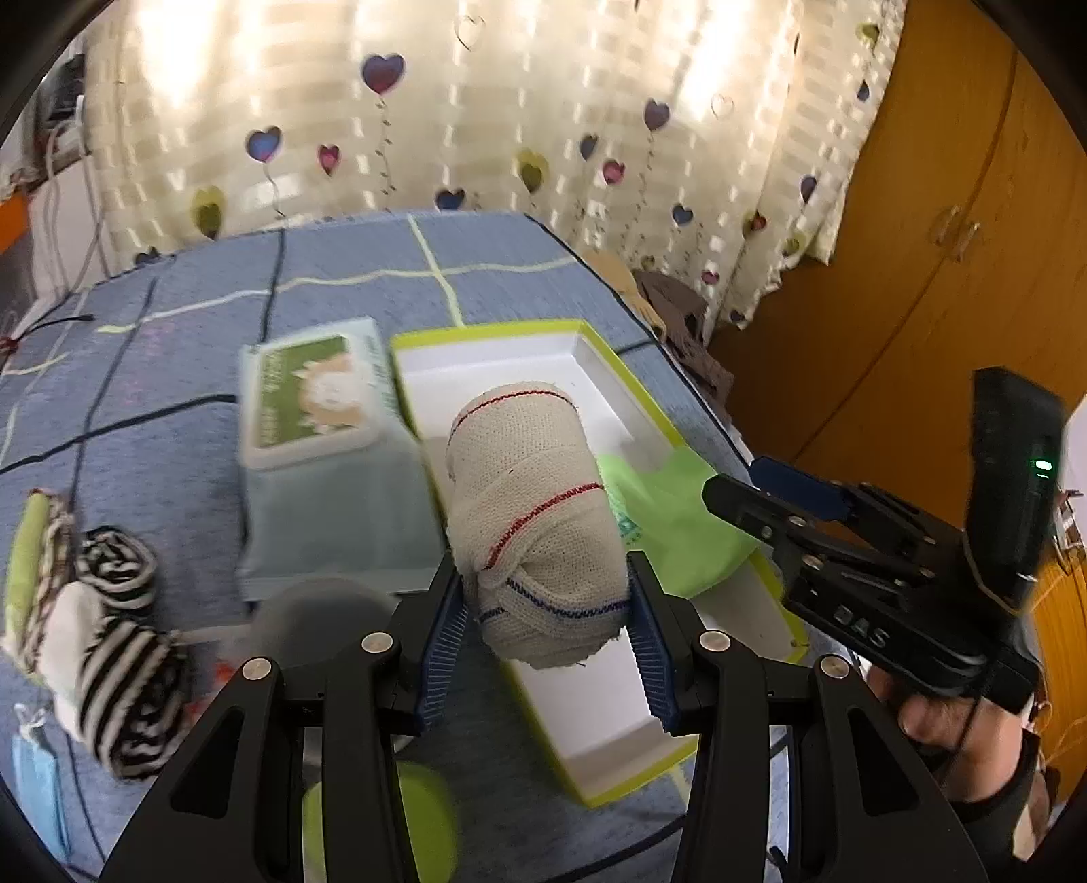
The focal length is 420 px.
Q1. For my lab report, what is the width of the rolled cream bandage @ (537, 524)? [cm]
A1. Something like 4.4 cm.

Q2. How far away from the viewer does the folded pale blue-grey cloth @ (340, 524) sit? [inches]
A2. Looks like 5.9 in.

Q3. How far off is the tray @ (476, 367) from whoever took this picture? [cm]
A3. Depth: 29.7 cm.

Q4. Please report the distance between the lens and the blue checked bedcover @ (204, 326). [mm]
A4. Somewhere near 267 mm.

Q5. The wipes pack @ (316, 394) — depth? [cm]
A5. Looks like 16.5 cm.

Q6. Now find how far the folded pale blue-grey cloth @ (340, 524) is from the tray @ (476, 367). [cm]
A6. Approximately 17.6 cm.

